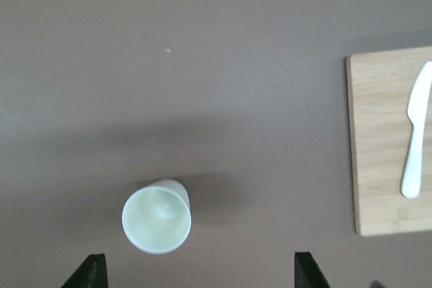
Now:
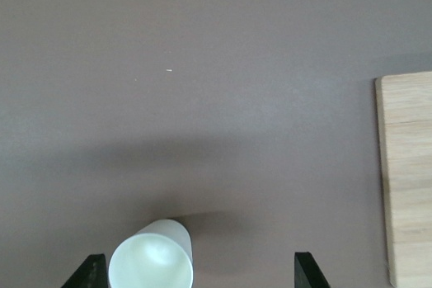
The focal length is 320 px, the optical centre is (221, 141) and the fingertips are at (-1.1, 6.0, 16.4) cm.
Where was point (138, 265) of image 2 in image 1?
[145, 214]
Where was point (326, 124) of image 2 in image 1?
[303, 97]
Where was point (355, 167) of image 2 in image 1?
[328, 134]
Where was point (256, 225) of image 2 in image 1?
[245, 183]
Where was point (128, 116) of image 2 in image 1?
[132, 92]
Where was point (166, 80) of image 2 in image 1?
[165, 59]
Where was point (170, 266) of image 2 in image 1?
[171, 217]
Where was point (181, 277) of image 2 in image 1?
[181, 223]
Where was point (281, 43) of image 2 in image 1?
[265, 26]
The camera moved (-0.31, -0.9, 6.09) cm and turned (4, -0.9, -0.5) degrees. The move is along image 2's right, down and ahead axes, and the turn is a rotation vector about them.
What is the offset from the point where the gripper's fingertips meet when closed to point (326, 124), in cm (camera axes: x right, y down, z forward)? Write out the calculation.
In image 1: (303, 97)
Lens distortion: small
Without the rotation = (303, 97) rotated by (-4, 0.9, 0.5) degrees = (308, 120)
Shift in x = 308 - 326 = -18 px
Pixels from centre = 308 - 221 = 87 px
Depth = (focal length · move right - pixels from centre · move ahead) / shift = (320 · (-0.31) - 87 · 6.09) / (-18) = (-99.2 - 529.83) / (-18) = -629.03 / (-18) = 34.9 cm
Right of the camera = (x - centre x) · depth / focal length = (326 - 221) · 34.9 / 320 = 11.5 cm
Down from the camera = (y - centre y) · depth / focal length = (124 - 141) · 34.9 / 320 = -1.9 cm
Offset = (right, down, depth) - fingertips = (11.5, -1.9, 34.9) - (-1.1, 6.0, 16.4) = (12.6, -7.9, 18.5) cm
Would closing now pinch that exact spot? no
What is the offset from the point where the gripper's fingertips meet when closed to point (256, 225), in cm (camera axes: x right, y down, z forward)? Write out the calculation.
In image 1: (245, 183)
Lens distortion: small
Without the rotation = (245, 183) rotated by (-4, 0.9, 0.5) degrees = (250, 206)
Shift in y = 206 - 225 = -19 px
Pixels from centre = 206 - 141 = 65 px
Depth = (focal length · move down - pixels from centre · move ahead) / shift = (320 · (-0.9) - 65 · 6.09) / (-19) = (-288 - 395.85) / (-19) = -683.85 / (-19) = 36.0 cm
Right of the camera = (x - centre x) · depth / focal length = (256 - 221) · 36.0 / 320 = 3.9 cm
Down from the camera = (y - centre y) · depth / focal length = (225 - 141) · 36.0 / 320 = 9.4 cm
Offset = (right, down, depth) - fingertips = (3.9, 9.4, 36.0) - (-1.1, 6.0, 16.4) = (5.0, 3.4, 19.6) cm
Would closing now pinch that exact spot? no
